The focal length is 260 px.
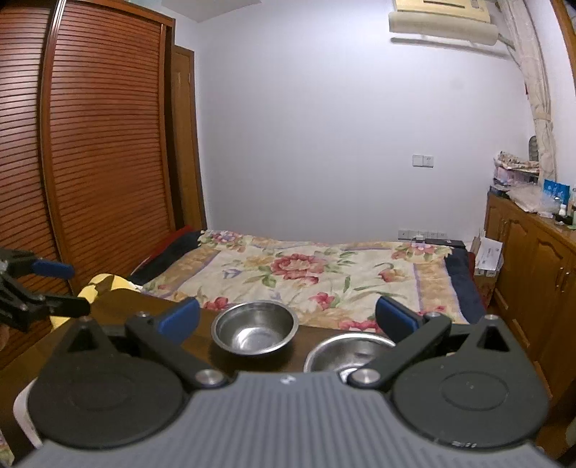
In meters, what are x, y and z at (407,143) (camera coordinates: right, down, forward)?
(0.892, -0.698, 1.783)

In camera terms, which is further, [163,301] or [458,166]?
[458,166]

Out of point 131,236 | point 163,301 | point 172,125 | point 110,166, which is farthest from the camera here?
point 172,125

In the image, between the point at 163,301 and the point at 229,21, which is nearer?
the point at 163,301

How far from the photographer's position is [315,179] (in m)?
2.088

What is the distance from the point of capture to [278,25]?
173.0cm

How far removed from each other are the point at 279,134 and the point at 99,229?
61.22 inches

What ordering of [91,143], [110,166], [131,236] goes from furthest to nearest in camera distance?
[131,236], [110,166], [91,143]

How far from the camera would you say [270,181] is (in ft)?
7.234

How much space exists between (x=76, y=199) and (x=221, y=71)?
5.941 ft

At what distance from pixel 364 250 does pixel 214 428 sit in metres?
1.350

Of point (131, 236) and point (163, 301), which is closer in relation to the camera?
point (163, 301)

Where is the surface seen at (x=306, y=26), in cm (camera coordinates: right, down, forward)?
(14.4, -170.3, 167.7)

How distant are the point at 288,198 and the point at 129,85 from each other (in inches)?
59.79

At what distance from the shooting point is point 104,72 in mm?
784

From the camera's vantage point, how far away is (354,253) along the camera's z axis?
1.324m

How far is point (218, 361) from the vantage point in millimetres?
351

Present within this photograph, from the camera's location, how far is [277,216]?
2.291m

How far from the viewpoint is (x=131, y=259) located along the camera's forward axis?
1121 millimetres

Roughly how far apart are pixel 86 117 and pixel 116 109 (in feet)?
0.562

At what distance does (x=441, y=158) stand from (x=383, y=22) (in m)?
1.192

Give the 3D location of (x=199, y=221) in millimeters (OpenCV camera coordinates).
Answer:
(-828, -131, 2369)

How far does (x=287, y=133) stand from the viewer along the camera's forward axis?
6.664ft
